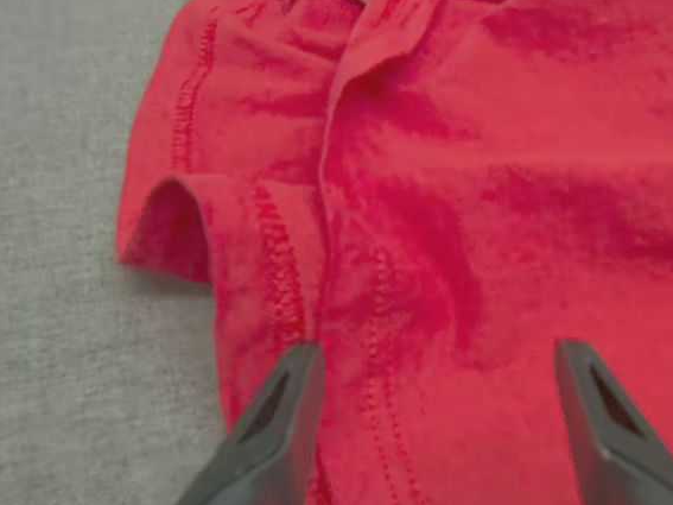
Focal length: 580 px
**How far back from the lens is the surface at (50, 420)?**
123 mm

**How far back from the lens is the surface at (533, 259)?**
145 mm

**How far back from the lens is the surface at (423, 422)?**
122 mm

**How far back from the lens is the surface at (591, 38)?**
183 mm

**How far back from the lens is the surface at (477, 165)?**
152 mm

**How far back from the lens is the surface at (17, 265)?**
148 mm

